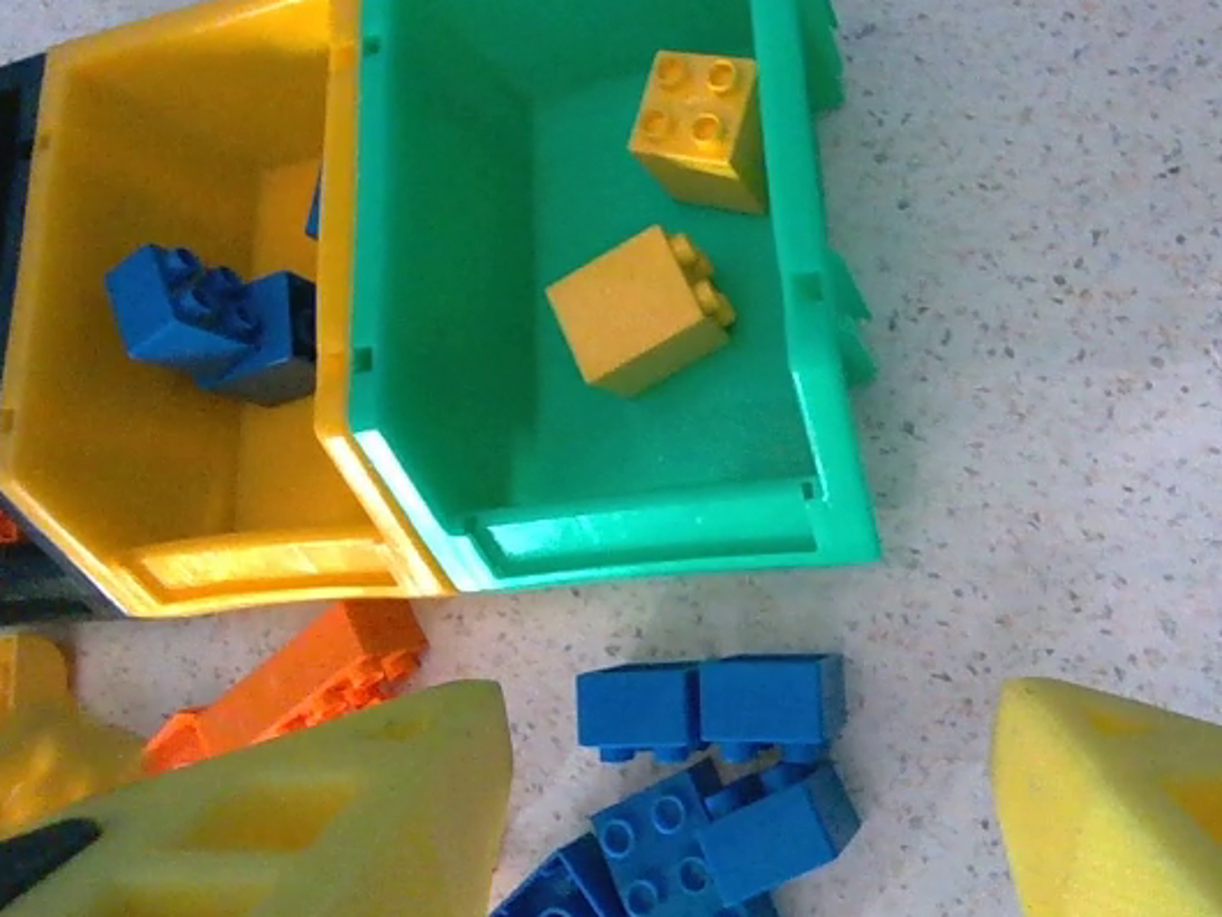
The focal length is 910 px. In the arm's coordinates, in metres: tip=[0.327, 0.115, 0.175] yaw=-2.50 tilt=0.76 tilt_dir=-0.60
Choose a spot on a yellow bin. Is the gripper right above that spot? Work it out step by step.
Yellow bin: at (213, 567)
Going straight down, the gripper lands at: (927, 659)
Offset right in the image ≈ -0.206 m
Offset up in the image ≈ 0.029 m
Image right, in the arm's axes = (cos(yaw), sin(yaw)) = (cos(-2.50), sin(-2.50)) = (-0.801, -0.598)
Image up, in the arm's axes = (-sin(yaw), cos(yaw)) = (0.598, -0.801)
Move = offset right × image right + offset up × image up = -0.206 × (-0.801, -0.598) + 0.029 × (0.598, -0.801) = (0.182, 0.100) m
Goal = tip + move = (0.327, 0.115) + (0.182, 0.100) = (0.509, 0.215) m
Length of the move = √(0.182² + 0.100²) = 0.208 m
Lined up (within 0.02 m)? 0.208 ≥ 0.02, so no
